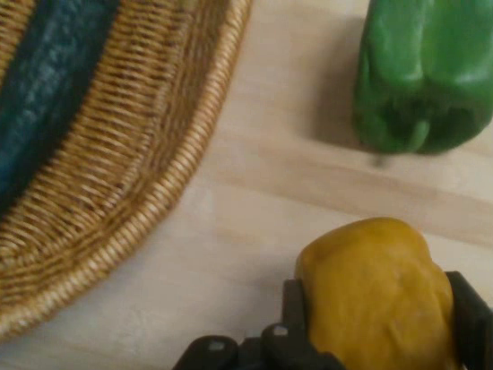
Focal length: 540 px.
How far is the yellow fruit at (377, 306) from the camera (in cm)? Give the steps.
Physical size ≈ 4.4 cm
Edges: (309, 317), (451, 296)
Apparent size = √((451 - 309)² + (317 - 296)²) = 144 px
Depth = focal length × physical size / apparent size = 540 × 4.4 / 144 = 16.5 cm
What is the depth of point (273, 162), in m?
0.278
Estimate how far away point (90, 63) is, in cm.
27.7
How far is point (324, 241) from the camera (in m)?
0.187
